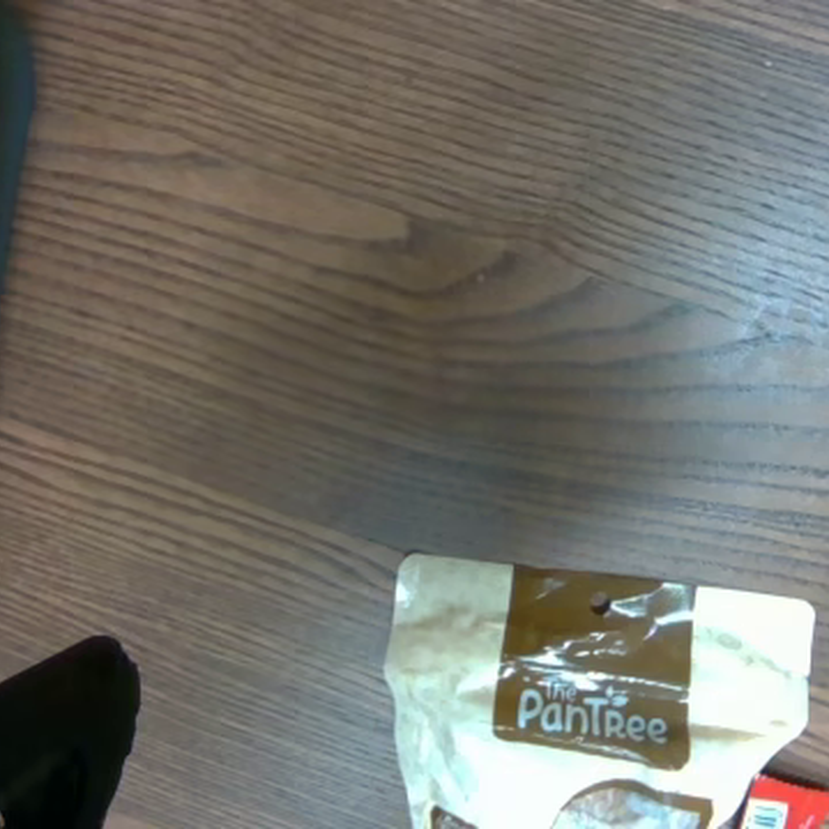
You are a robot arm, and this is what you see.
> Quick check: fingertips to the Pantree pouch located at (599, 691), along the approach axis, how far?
5.1 in
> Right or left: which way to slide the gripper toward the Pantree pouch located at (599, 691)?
right
